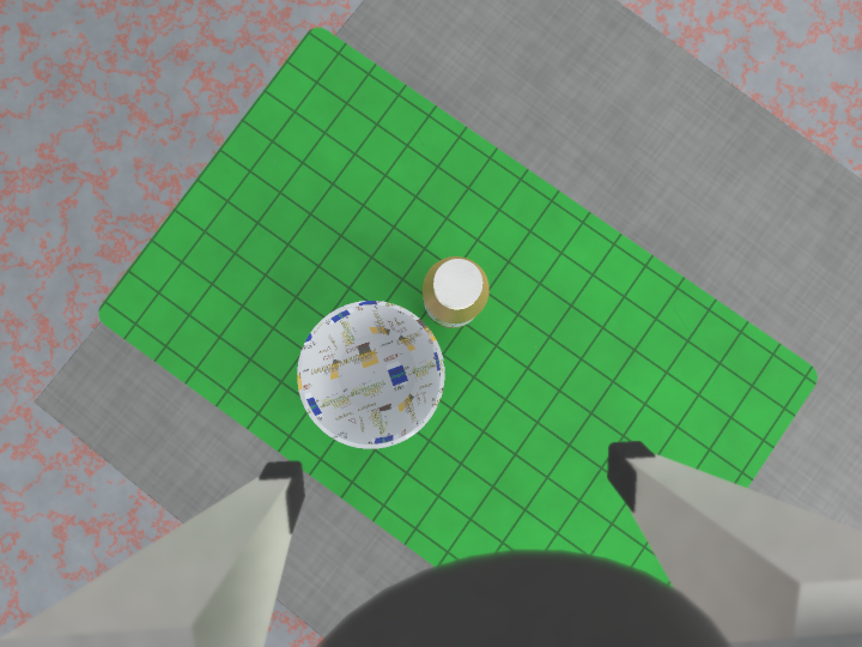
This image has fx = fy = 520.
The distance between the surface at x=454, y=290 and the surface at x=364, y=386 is 13.0 cm.
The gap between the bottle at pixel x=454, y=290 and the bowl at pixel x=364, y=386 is 0.8 cm.
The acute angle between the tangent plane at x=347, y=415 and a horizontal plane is 57°.
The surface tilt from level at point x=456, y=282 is 0°.
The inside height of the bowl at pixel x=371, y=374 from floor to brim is 4.2 cm.
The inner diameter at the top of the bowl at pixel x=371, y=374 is 9.8 cm.
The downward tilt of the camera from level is 86°.
